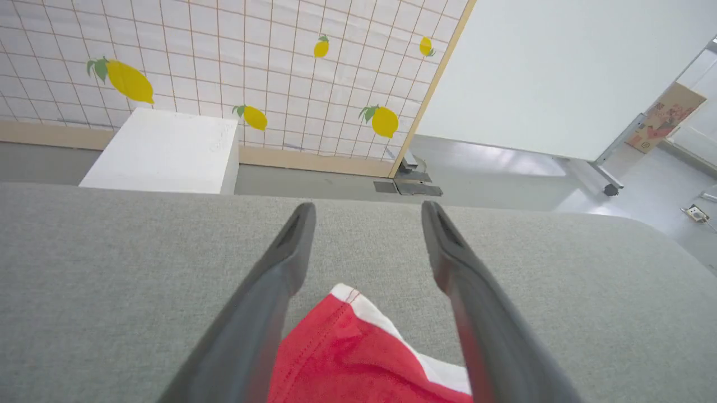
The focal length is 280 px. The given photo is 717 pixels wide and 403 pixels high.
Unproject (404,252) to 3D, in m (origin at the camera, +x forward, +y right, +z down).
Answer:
(0.242, 0.043, 0.053)

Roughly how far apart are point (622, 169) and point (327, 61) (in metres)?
2.062

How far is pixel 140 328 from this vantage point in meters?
0.148

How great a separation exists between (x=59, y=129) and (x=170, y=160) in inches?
13.94

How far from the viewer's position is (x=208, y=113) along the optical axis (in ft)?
2.131

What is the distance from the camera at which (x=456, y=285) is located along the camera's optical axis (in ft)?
0.274

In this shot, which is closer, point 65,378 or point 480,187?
point 65,378

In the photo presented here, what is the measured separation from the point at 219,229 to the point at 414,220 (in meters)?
0.180

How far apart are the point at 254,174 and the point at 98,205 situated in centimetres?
55.9

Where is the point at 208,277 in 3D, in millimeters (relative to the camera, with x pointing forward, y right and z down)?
(180, -98, 57)

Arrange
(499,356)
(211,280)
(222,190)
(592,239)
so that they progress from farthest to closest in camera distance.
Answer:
(222,190)
(592,239)
(211,280)
(499,356)

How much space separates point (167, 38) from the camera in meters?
0.526

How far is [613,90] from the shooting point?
1.047m

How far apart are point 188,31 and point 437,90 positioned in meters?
0.715

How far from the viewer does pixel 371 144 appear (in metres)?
0.790

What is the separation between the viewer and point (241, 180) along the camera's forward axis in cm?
72.6

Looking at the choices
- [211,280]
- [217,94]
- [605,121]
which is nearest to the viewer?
[211,280]

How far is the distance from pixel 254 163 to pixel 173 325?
2.160ft

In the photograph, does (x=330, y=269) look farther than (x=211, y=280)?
Yes

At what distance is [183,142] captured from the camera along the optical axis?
573 millimetres

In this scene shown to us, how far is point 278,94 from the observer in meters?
0.646

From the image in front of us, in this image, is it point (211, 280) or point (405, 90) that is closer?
point (211, 280)

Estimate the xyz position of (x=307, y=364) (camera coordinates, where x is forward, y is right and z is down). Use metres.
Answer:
(0.147, -0.026, 0.094)
